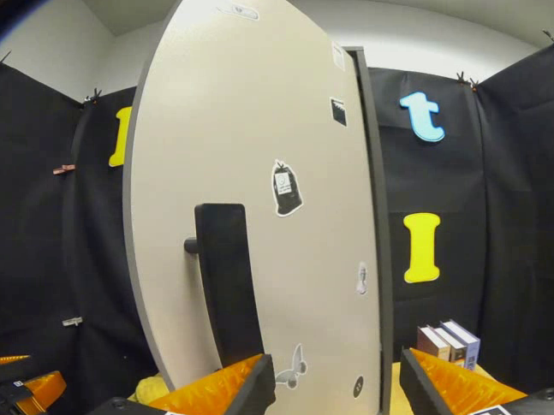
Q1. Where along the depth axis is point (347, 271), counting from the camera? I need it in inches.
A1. 11.9 inches.

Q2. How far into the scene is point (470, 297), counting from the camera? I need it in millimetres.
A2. 830 millimetres.

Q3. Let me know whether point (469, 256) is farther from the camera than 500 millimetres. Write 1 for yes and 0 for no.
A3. 1

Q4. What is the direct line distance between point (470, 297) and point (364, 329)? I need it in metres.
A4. 0.841 metres.

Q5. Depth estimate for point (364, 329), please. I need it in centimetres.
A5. 32.3 centimetres.

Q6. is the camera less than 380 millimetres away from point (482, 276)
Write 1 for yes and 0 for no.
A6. 0

